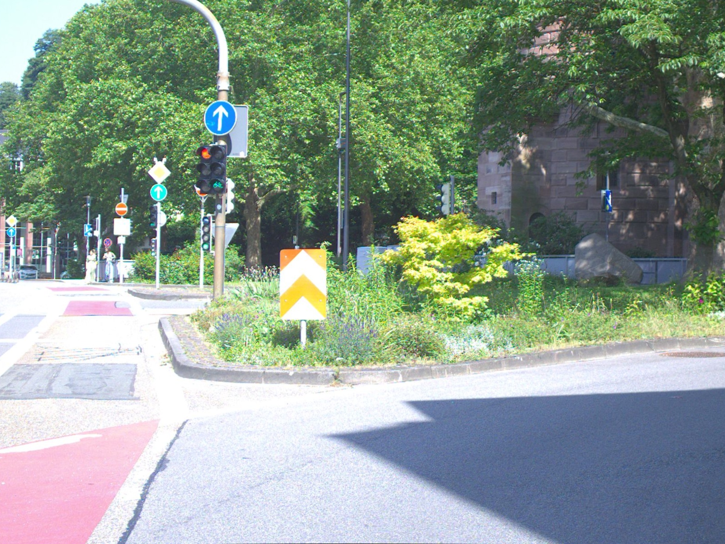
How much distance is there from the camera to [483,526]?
8.38 meters

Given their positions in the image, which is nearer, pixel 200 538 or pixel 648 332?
pixel 200 538

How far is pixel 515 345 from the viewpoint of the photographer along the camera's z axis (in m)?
18.4

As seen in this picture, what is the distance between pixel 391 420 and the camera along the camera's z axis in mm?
12854

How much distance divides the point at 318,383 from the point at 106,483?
670cm

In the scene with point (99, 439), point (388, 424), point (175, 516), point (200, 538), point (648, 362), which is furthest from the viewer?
point (648, 362)

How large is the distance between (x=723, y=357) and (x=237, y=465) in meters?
9.77

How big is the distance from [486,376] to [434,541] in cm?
917

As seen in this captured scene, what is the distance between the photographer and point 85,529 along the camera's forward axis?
324 inches

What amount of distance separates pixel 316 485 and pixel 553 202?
52.6 metres

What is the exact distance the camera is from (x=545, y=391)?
15271mm

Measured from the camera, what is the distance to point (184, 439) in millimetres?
11796

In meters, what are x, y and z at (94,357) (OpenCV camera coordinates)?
(-3.43, 1.08, 19.84)

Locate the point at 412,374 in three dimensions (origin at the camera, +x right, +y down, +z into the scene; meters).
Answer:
(0.52, 1.06, 16.20)

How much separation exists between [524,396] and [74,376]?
5.14m

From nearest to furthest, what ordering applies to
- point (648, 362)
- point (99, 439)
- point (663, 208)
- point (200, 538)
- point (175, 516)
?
point (200, 538), point (175, 516), point (99, 439), point (648, 362), point (663, 208)

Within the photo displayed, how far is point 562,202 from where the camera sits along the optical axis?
202ft

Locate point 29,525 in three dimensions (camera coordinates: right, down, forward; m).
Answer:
(-1.78, 1.35, 8.29)

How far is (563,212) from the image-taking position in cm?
6163

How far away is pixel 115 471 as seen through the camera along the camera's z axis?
1020cm

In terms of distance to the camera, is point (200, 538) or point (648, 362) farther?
point (648, 362)

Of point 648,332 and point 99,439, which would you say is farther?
point 648,332

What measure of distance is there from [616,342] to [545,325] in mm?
987
